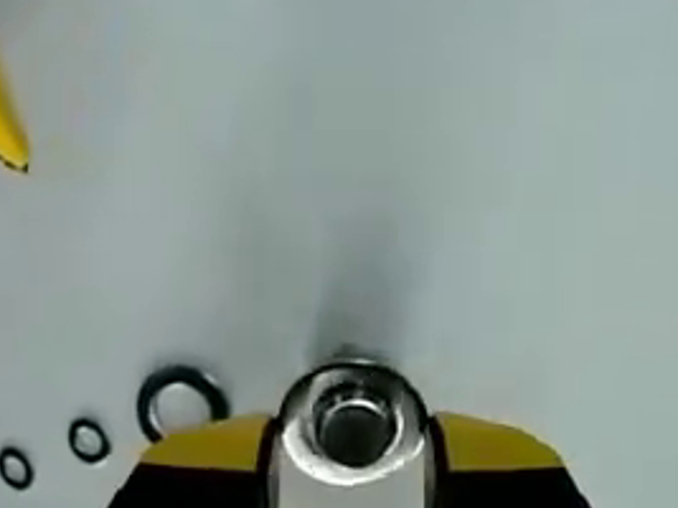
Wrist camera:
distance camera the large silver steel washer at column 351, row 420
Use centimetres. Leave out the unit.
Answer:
12.4
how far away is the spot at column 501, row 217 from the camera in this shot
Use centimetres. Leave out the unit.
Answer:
18.8
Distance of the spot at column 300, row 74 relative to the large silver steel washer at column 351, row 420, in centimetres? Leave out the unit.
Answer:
12.8
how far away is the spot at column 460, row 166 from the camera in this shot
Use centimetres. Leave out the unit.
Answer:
18.9
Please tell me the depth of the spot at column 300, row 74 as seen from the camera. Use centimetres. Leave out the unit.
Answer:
19.3
